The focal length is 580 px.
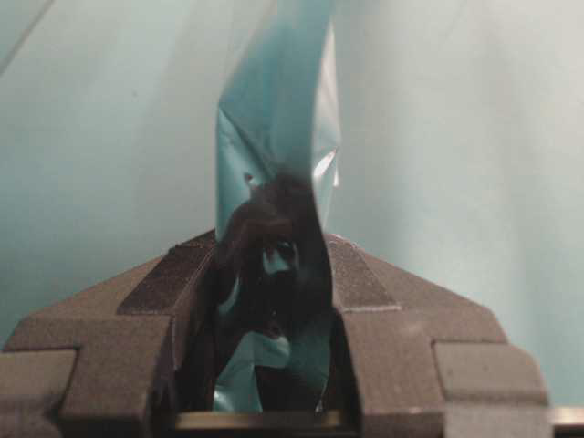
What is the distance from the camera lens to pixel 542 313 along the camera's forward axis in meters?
0.175

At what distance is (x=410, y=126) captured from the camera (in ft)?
0.716

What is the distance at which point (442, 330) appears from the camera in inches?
3.69

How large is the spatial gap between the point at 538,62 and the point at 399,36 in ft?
0.207

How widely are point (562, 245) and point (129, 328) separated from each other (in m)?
0.153

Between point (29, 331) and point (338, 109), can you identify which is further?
point (338, 109)

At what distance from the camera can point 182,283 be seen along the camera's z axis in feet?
0.372

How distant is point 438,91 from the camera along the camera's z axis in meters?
0.232

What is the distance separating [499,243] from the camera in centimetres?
19.0

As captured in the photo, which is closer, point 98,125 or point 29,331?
point 29,331

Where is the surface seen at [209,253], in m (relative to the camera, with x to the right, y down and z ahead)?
(-0.016, 0.008, 0.130)

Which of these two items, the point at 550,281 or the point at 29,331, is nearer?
the point at 29,331

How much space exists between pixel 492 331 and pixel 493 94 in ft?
0.544

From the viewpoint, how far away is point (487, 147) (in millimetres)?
217

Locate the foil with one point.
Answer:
[275, 237]

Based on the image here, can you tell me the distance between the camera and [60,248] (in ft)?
0.544

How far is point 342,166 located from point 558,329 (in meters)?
0.085

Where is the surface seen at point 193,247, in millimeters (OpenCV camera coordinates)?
(-20, 7, 134)
